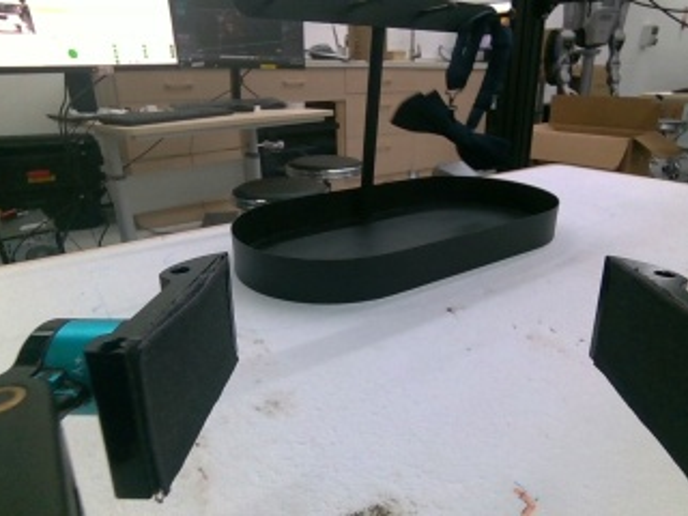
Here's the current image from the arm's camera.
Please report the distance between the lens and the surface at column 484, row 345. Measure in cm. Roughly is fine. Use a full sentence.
The surface at column 484, row 345 is at a depth of 26 centimeters.

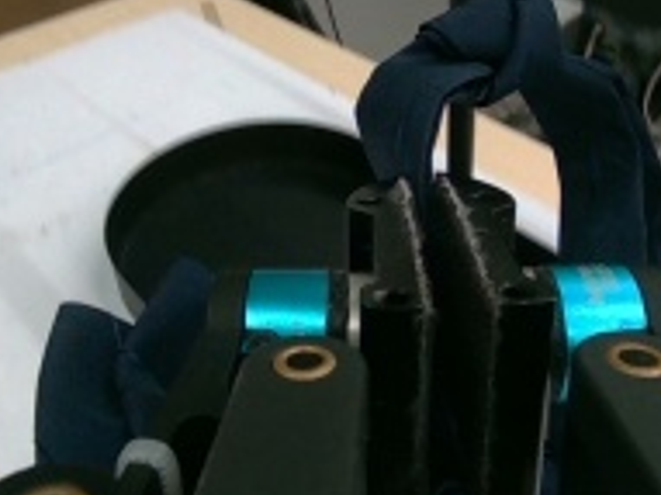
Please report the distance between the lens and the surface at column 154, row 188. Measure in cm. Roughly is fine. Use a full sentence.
The surface at column 154, row 188 is at a depth of 41 centimeters.

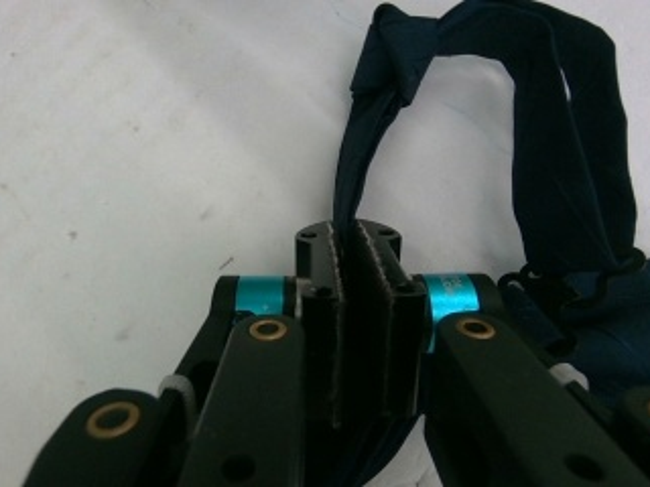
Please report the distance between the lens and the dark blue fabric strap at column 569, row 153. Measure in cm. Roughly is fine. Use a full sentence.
The dark blue fabric strap at column 569, row 153 is at a depth of 9 centimeters.

